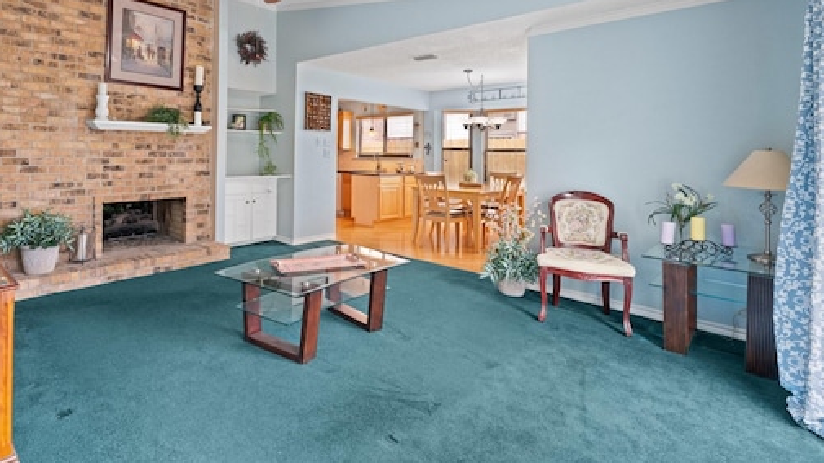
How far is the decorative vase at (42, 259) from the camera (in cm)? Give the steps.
Opposite edges: (20, 259), (59, 259)
Actual size: about 30.8 cm
Size in pixels = 59 - 20 = 39 px
Focal length: about 470 px
Depth = focal length * actual size / size in pixels = 470 * 30.8 / 39 = 371.2 cm
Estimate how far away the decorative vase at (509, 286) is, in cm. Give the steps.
Opposite edges: (495, 284), (526, 290)
Actual size: about 26.2 cm
Size in pixels = sqrt((526 - 495)^2 + (290 - 284)^2) = 32 px
Depth = focal length * actual size / size in pixels = 470 * 26.2 / 32 = 384.8 cm
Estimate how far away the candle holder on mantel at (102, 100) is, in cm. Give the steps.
Opposite edges: (101, 81), (101, 120)
Actual size: about 33.9 cm
Size in pixels = 120 - 81 = 39 px
Depth = focal length * actual size / size in pixels = 470 * 33.9 / 39 = 408.5 cm
